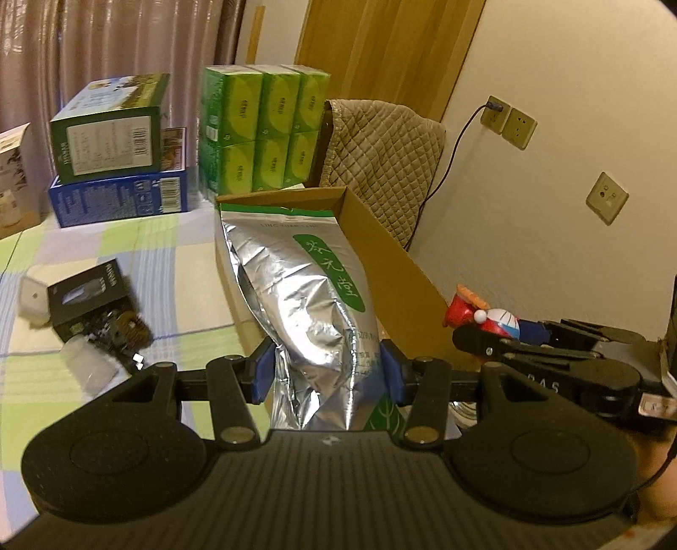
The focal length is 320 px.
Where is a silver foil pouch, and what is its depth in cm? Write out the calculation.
Position in the image: (305, 296)
Edges: (262, 327), (371, 299)
Size in pixels = √((371 - 262)² + (327 - 299)²) = 113 px
Actual size ≈ 5.3 cm
Depth = focal length × actual size / size in pixels = 320 × 5.3 / 113 = 15.0 cm
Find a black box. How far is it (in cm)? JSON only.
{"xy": [85, 296], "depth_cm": 32.6}
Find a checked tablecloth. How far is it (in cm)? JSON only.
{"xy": [178, 271], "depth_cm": 45.6}
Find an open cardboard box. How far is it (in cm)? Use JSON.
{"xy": [398, 271], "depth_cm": 41.7}
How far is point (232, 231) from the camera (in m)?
0.157
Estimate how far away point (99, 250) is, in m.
0.436
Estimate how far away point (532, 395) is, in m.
0.071
